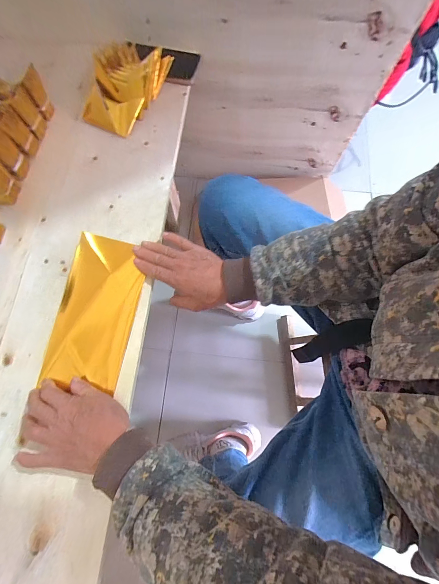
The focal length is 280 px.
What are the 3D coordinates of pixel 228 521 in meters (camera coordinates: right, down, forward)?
(0.008, 0.191, 0.229)

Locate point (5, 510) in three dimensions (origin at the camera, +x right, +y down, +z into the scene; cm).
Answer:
(-26.2, 26.8, 33.7)

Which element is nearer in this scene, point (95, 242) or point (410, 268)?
point (410, 268)

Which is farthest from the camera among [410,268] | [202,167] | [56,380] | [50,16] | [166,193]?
[202,167]

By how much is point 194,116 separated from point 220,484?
2.655ft

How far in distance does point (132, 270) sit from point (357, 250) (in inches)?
12.24

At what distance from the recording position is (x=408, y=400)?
0.573ft

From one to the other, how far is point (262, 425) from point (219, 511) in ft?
1.735

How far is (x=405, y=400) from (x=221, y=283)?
0.839 ft

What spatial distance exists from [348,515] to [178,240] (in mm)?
411

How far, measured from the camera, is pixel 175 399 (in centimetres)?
77.5

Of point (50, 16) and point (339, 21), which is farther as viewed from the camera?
point (50, 16)

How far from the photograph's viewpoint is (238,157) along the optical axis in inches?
34.86

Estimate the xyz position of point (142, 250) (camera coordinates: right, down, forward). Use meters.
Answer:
(-0.118, -0.064, 0.421)

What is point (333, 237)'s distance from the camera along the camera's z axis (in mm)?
325

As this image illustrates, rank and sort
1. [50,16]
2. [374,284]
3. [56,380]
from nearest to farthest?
[374,284], [56,380], [50,16]

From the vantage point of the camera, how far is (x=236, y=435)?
677mm

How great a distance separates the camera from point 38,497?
1.125ft

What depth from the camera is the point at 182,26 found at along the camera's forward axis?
533 mm

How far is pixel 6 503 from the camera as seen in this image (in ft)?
1.113

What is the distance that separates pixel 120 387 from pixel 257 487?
215 mm

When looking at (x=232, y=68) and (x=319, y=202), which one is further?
(x=319, y=202)

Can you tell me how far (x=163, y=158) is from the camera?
0.489m
